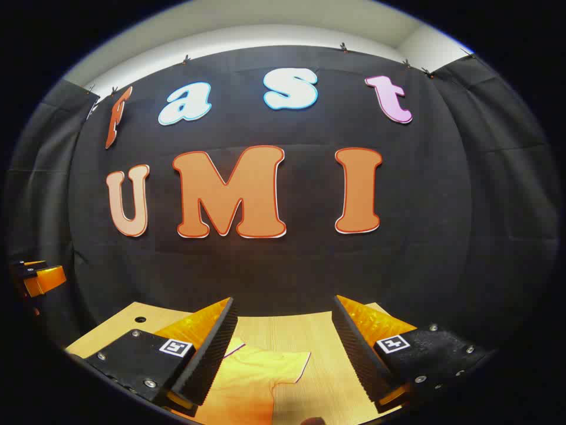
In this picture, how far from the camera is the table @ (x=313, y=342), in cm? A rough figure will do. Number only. 46
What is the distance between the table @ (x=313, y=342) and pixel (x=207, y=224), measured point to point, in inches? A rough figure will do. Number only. 23
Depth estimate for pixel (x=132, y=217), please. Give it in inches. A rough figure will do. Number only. 25
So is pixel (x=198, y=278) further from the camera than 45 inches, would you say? no
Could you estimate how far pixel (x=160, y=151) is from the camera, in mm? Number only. 608
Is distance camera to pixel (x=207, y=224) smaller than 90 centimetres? yes
